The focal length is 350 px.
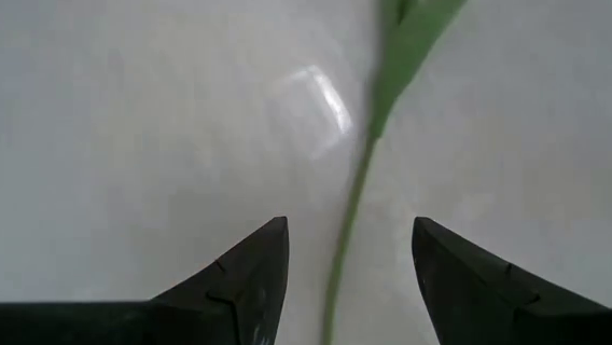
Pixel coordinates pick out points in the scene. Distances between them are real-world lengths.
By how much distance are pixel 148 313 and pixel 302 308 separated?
5.00 inches

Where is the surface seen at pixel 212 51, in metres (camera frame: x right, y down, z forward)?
(-0.041, -0.054, 0.156)

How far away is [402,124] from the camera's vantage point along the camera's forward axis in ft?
0.526

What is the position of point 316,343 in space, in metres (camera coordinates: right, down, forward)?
(0.005, 0.076, 0.153)

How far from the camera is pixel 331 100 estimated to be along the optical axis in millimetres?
159

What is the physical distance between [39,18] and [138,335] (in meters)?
0.173

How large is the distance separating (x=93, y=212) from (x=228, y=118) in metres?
0.070

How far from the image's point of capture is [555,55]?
16.7 cm

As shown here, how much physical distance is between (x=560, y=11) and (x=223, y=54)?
16.8 centimetres

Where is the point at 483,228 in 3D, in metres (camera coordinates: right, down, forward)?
(0.084, 0.026, 0.160)

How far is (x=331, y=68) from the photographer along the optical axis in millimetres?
160

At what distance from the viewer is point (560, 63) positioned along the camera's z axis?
16.7cm

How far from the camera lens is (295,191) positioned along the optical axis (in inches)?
6.14

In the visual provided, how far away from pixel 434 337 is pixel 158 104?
163mm

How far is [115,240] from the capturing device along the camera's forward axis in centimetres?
15.0

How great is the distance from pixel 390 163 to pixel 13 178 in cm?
16.2

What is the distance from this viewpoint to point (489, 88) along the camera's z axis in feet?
0.538

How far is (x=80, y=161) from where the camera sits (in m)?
0.151
